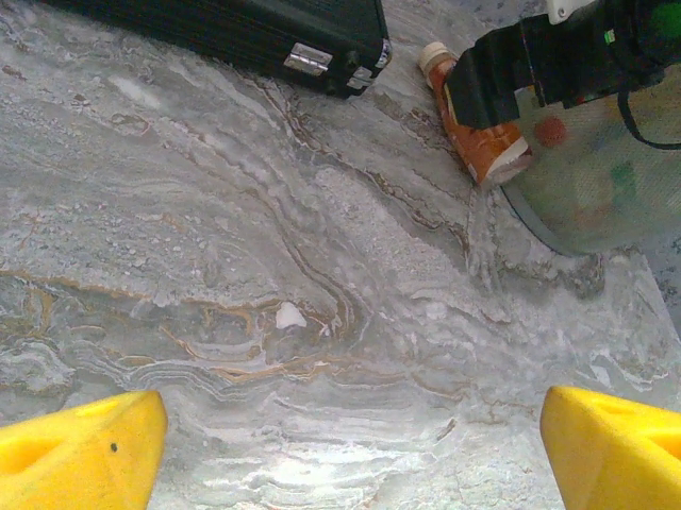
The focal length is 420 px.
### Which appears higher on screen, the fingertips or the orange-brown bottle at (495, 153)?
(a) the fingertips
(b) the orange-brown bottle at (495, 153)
(b) the orange-brown bottle at (495, 153)

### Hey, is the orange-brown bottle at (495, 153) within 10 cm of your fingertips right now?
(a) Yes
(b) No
(b) No

